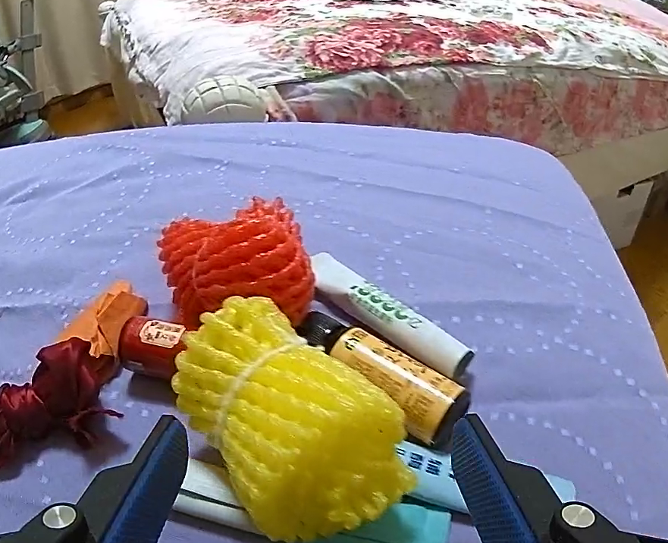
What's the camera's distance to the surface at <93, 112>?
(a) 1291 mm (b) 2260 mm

b

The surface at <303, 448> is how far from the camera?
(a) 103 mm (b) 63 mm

a

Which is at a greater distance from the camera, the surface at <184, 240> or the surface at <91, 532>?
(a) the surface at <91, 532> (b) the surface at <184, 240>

b

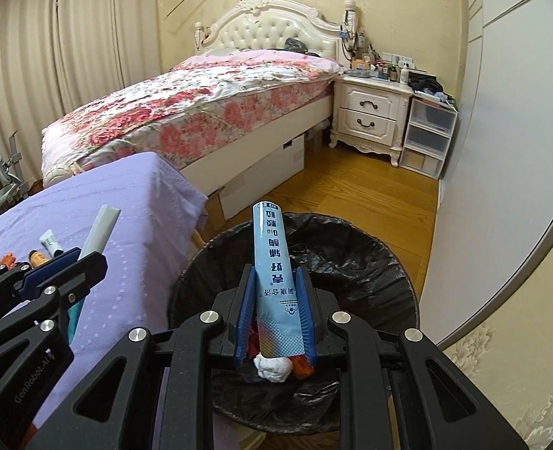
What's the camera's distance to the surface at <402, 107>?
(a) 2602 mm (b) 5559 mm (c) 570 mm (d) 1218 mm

d

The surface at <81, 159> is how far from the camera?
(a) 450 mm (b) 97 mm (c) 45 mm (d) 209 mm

a

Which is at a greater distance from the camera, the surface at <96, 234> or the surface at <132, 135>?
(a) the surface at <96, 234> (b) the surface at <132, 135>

b

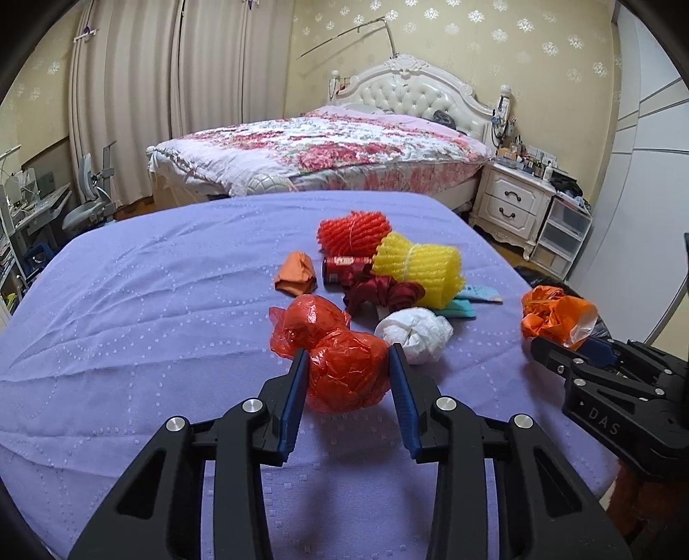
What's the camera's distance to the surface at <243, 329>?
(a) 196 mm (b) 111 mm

a

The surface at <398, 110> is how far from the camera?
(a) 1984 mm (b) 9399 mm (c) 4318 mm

a

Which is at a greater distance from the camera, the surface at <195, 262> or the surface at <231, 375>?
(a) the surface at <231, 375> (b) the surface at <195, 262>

b

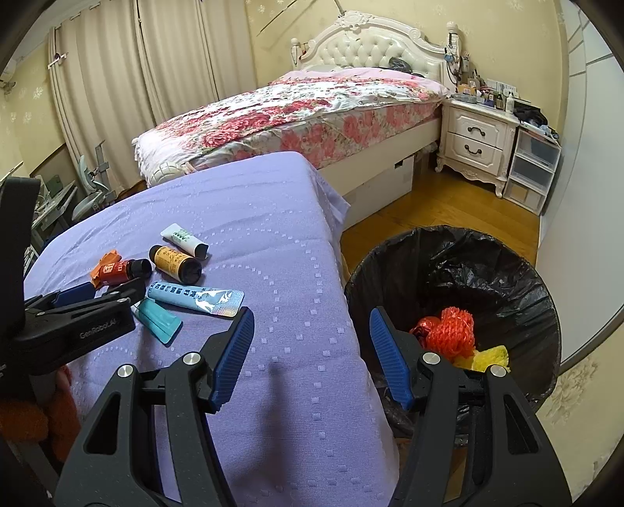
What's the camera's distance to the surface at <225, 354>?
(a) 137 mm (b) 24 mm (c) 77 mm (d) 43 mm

c

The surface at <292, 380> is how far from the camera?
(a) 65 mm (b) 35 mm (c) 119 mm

c

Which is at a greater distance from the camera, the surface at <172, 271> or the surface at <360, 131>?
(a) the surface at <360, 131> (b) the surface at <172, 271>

a

